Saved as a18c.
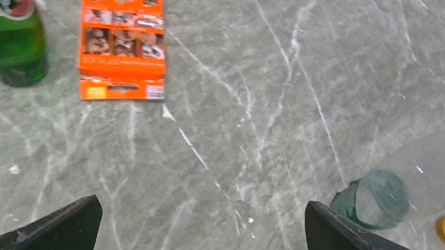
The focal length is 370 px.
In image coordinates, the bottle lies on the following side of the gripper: left.
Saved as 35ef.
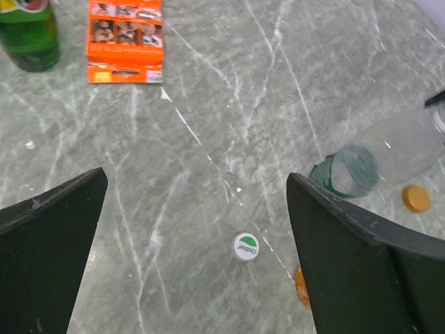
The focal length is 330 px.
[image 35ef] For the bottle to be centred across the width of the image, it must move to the right.
